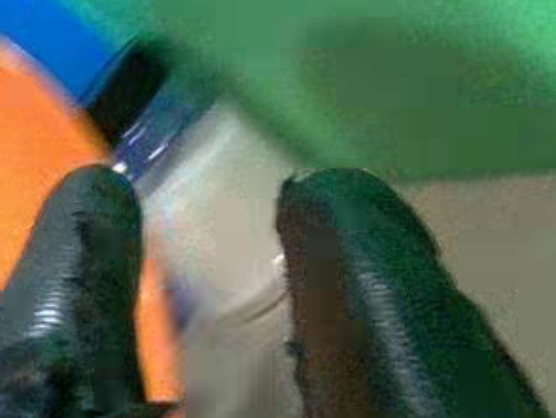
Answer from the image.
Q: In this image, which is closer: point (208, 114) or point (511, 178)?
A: Point (511, 178), it seems.
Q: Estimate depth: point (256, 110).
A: Looks like 0.475 m.
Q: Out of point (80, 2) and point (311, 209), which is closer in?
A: Point (311, 209) is in front.
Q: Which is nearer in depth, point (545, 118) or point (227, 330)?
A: It looks like point (545, 118) is nearer.
